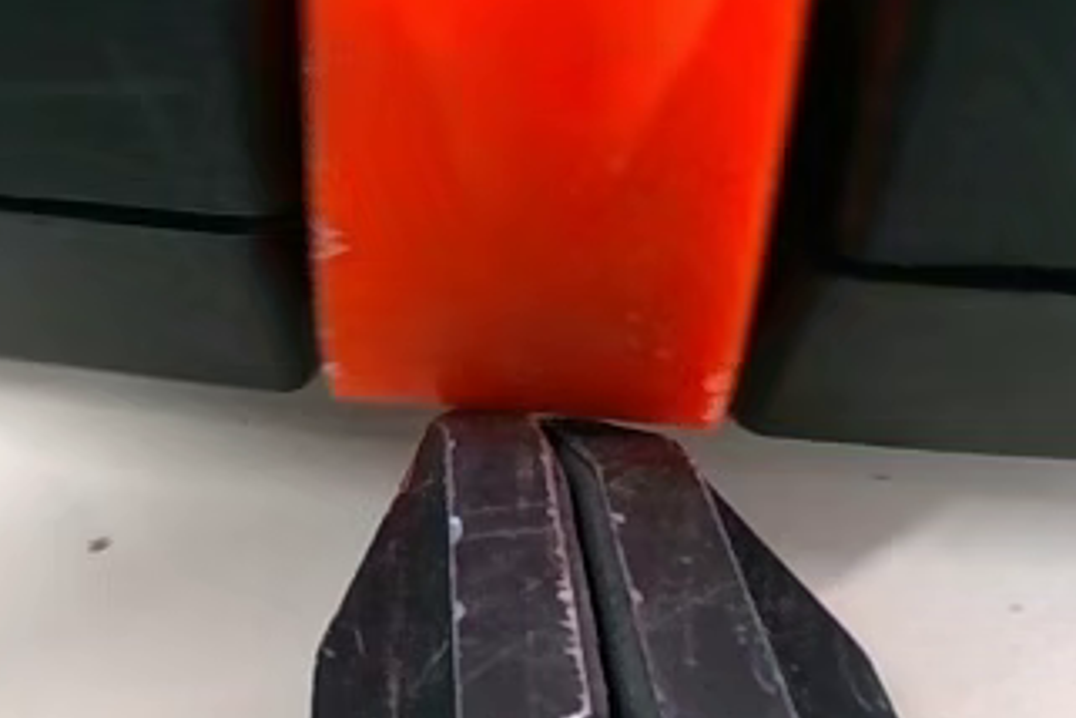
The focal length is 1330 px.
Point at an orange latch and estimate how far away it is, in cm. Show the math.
Location: (551, 135)
Edge pixels: (301, 119), (783, 151)
Size in the image = sqrt((783 - 301)^2 + (151 - 119)^2) = 483 px
True size ≈ 2.7 cm
Depth = focal length * true size / size in the image = 1330 * 2.7 / 483 = 7.4 cm
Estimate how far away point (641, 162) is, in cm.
7.3
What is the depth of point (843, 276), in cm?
8.1
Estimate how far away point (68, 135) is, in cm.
7.8
